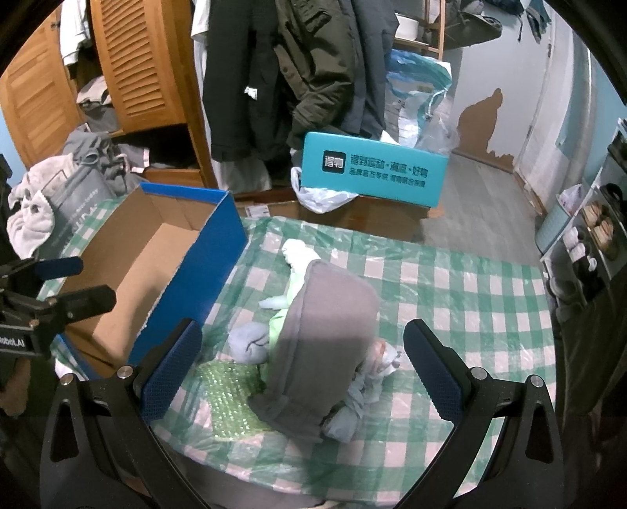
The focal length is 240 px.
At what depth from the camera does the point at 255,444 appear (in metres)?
0.22

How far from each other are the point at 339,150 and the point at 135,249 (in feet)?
1.60

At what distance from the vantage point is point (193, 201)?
36.4 cm

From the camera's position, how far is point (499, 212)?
98.4cm

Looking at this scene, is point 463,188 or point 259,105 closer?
point 259,105

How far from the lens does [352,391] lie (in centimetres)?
23.5

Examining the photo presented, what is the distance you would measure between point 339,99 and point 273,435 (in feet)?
1.99

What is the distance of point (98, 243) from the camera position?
323mm

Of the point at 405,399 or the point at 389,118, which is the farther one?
the point at 389,118

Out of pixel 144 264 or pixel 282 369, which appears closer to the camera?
pixel 282 369

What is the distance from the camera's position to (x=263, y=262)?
373mm

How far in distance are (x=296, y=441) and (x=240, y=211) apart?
0.70 m

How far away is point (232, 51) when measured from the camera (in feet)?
1.39

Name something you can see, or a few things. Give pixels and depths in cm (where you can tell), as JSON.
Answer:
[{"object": "wooden louvred wardrobe", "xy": [130, 65]}, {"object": "folded grey cloth", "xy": [325, 336], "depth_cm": 25.4}, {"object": "blue-grey rag", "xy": [363, 391], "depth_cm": 24.0}, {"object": "teal carton", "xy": [373, 172], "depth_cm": 52.2}, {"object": "rolled pale grey sock", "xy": [249, 345], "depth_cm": 25.9}]

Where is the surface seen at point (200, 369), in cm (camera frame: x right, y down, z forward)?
(-13.2, 14.8, 26.4)

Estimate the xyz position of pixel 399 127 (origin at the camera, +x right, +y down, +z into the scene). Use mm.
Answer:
(231, -301, 491)

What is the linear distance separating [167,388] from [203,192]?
1.049 feet

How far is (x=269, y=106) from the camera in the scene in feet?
1.73
